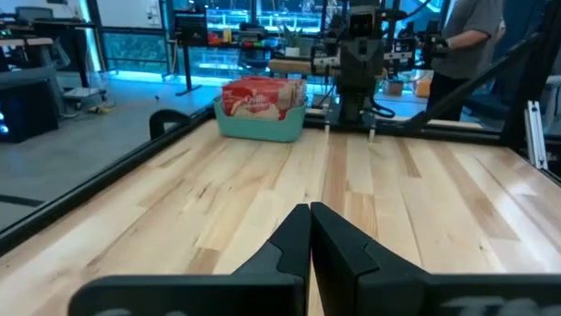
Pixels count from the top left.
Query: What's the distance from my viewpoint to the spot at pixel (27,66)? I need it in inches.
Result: 134.4 inches
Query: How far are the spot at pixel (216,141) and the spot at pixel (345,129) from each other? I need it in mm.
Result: 317 millimetres
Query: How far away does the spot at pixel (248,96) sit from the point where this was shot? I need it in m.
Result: 0.641 metres
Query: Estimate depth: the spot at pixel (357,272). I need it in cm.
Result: 6.0 centimetres
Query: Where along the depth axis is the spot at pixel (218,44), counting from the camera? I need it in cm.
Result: 419.0 centimetres
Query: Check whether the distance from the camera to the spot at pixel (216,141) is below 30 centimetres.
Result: no
